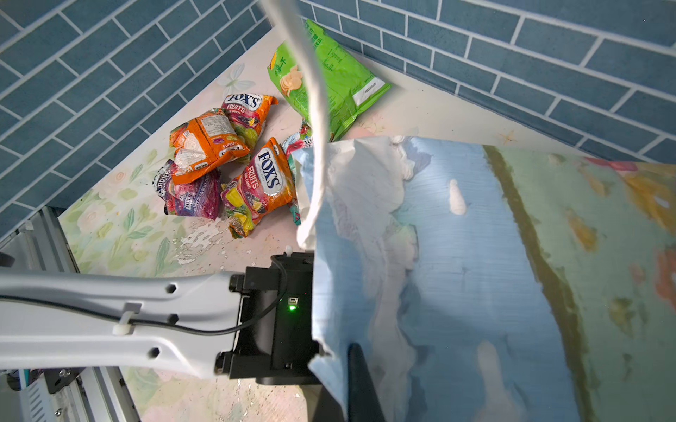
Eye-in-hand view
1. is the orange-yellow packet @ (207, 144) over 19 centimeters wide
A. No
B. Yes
A.
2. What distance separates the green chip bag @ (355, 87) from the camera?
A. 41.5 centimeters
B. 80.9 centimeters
A.
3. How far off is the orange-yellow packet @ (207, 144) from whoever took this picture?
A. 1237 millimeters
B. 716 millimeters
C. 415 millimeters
C.
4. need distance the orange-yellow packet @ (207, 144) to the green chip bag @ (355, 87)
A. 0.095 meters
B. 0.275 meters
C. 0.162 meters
B.
